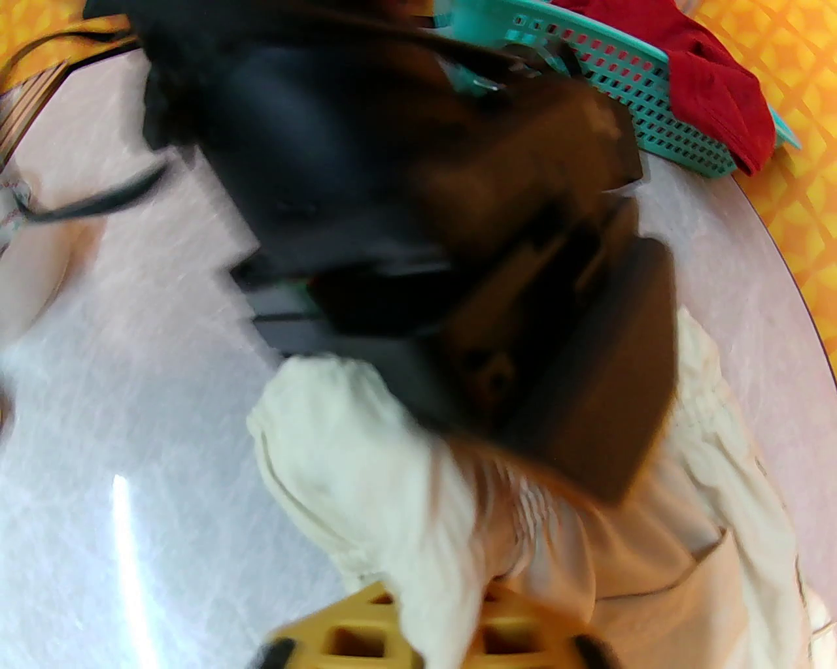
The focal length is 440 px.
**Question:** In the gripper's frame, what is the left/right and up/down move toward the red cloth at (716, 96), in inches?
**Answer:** right: 7.0 inches / up: 5.7 inches

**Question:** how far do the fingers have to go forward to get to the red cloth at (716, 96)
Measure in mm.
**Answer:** 174 millimetres

